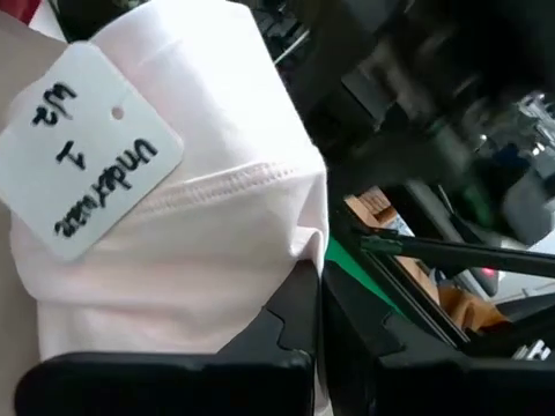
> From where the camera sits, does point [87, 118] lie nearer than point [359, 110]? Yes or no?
yes
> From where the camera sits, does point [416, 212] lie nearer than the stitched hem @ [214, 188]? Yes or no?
no
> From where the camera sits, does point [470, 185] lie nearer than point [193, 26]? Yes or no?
no
